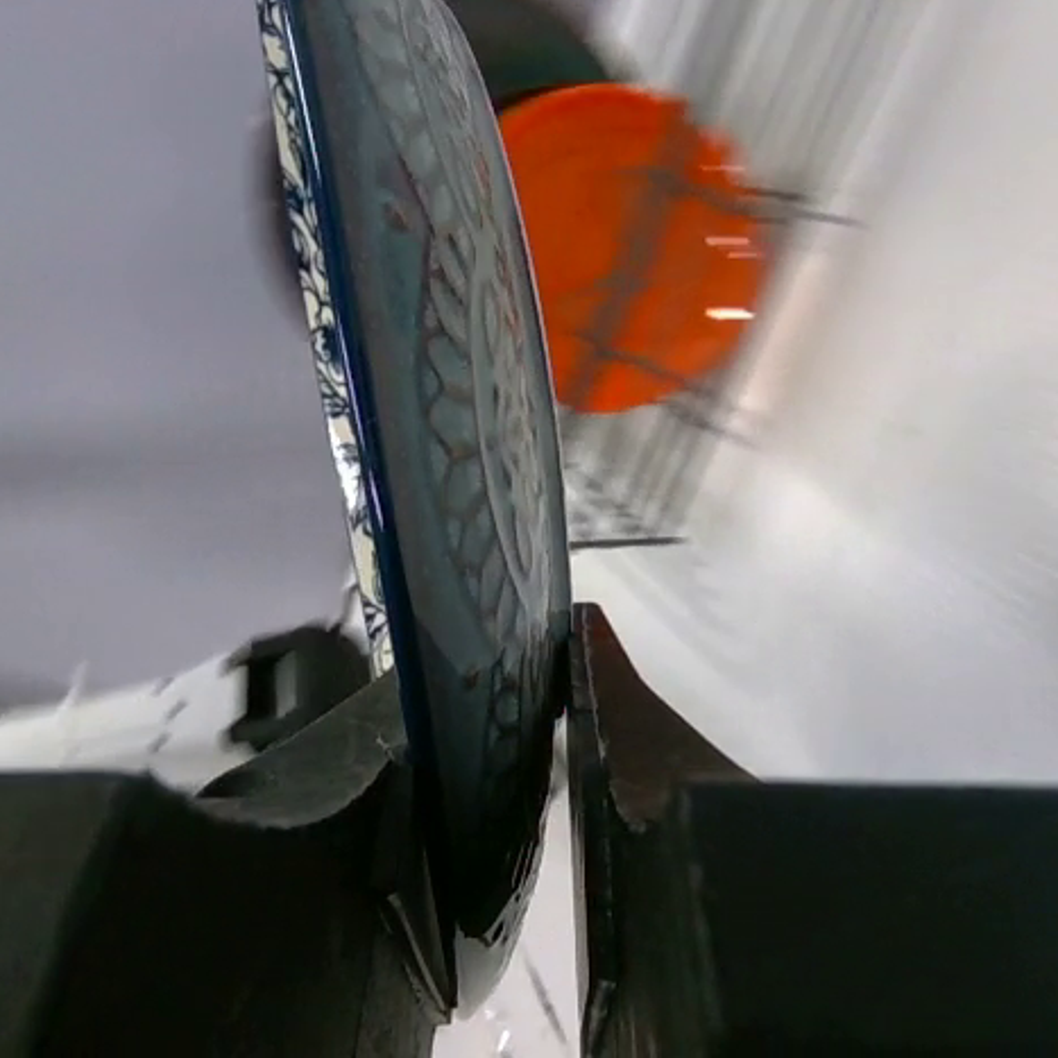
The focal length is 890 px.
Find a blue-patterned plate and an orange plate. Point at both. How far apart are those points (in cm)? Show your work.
Blue-patterned plate: pixel (420, 309), depth: about 8.6 cm
Orange plate: pixel (646, 252), depth: about 42.3 cm
Gap across the image: about 11.6 cm
Depth gap = 42.3 - 8.6 = 33.7 cm
Distance = sqrt(gap across the image^2 + depth gap^2) = sqrt(11.6^2 + 33.7^2) = 35.6 cm
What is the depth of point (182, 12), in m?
0.600
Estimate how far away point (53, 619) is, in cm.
75.2
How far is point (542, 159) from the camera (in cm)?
40.3
